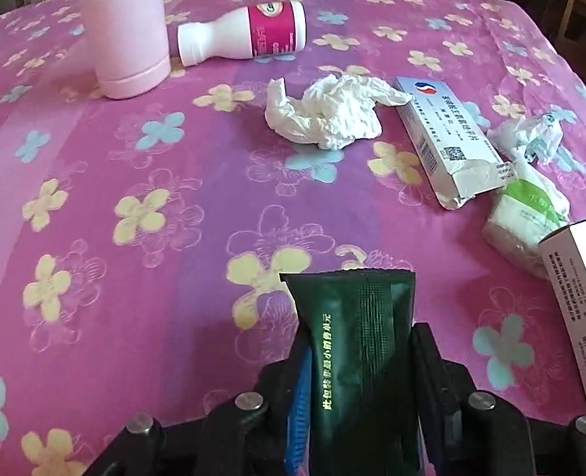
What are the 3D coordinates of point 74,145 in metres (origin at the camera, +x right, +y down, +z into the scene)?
(-0.171, -0.069, 0.235)

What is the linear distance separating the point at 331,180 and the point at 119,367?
156 millimetres

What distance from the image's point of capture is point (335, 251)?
0.185m

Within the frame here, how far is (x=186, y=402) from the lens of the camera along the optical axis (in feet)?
0.467

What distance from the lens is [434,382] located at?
0.081 meters

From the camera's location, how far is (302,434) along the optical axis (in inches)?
3.20

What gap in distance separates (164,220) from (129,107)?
0.129 metres

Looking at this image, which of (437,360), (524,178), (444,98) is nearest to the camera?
(437,360)

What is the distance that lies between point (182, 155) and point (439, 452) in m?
0.216

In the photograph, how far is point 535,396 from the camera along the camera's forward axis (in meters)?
0.137

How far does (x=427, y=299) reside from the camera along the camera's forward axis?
6.68 inches

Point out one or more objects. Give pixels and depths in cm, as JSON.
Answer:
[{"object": "tissue pack", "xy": [525, 213], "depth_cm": 17.8}, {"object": "torn blue-white box", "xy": [449, 137], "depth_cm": 21.2}, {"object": "pink flowered tablecloth", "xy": [96, 249], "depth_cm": 18.5}, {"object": "pink flask", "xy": [122, 3], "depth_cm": 19.7}, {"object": "toppled white bottle", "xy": [243, 35], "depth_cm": 26.4}, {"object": "crumpled plastic wrapper", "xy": [531, 134], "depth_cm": 20.0}]

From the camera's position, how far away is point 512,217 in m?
0.178

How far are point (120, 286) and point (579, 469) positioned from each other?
0.644 ft

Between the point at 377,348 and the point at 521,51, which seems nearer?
the point at 377,348

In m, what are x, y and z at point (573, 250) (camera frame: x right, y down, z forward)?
(0.132, 0.006, 0.134)

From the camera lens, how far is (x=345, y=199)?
0.205 metres

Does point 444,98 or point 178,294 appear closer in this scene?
point 178,294
